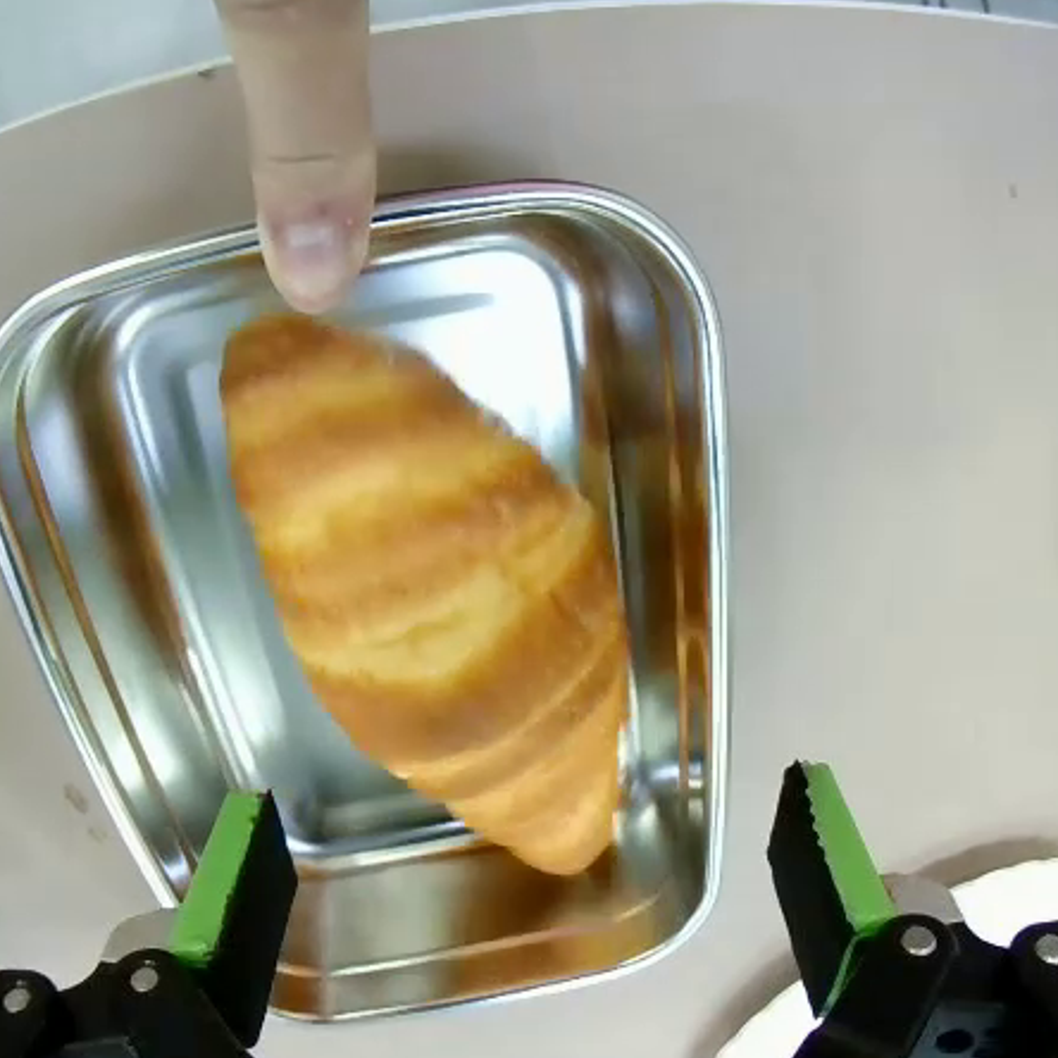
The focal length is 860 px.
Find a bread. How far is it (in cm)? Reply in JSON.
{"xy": [422, 618], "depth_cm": 16.1}
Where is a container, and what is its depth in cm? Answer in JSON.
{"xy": [668, 346], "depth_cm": 15.0}
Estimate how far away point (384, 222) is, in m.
0.125
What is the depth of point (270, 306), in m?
0.172
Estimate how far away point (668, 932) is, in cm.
20.3
